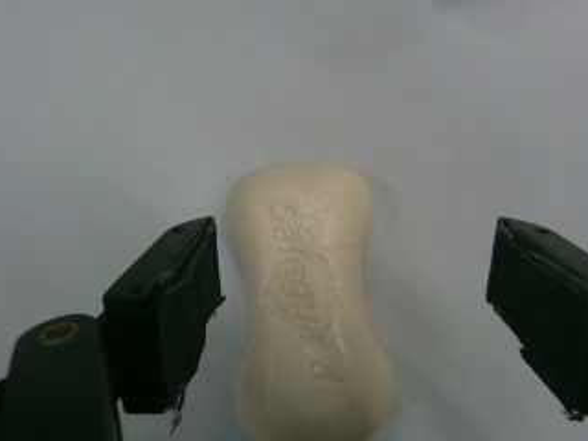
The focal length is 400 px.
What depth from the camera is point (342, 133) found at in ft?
0.558

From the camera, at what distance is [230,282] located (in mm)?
160

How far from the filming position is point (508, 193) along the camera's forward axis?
15.9 centimetres

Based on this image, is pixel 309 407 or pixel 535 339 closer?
pixel 535 339

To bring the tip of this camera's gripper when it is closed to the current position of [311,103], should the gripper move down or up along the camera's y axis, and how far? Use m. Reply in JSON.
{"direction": "up", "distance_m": 0.057}

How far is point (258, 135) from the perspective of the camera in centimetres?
17.2

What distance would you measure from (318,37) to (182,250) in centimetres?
13.8

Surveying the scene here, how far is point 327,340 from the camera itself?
0.397 feet

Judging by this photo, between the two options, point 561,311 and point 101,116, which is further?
point 101,116

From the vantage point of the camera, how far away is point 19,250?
16.8cm

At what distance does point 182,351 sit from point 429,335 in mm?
106

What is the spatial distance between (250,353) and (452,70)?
0.145m

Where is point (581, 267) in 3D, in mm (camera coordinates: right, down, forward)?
(53, 9, 69)

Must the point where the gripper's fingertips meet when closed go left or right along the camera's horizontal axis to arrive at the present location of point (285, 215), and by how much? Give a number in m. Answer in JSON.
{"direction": "left", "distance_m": 0.019}

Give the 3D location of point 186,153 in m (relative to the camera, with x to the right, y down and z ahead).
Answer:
(-0.045, -0.028, 0.173)

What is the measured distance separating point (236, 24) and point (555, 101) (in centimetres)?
14.7

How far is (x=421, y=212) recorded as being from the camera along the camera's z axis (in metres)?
0.160

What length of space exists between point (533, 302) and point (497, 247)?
0.056 ft

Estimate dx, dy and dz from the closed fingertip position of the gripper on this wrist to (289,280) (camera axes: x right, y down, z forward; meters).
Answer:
(-0.018, 0.012, 0.015)

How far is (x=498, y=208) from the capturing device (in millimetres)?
158

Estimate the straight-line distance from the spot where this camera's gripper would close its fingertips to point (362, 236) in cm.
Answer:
2.5

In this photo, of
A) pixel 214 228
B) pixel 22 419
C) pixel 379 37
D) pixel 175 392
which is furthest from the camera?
pixel 379 37

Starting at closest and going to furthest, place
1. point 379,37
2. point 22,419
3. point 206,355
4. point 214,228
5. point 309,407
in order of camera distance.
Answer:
point 22,419
point 214,228
point 309,407
point 206,355
point 379,37

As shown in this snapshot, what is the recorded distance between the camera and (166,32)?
187 mm

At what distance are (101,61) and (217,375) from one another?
0.480 feet

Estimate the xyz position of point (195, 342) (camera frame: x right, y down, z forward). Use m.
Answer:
(-0.020, 0.025, 0.082)

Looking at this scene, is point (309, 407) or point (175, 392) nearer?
point (175, 392)
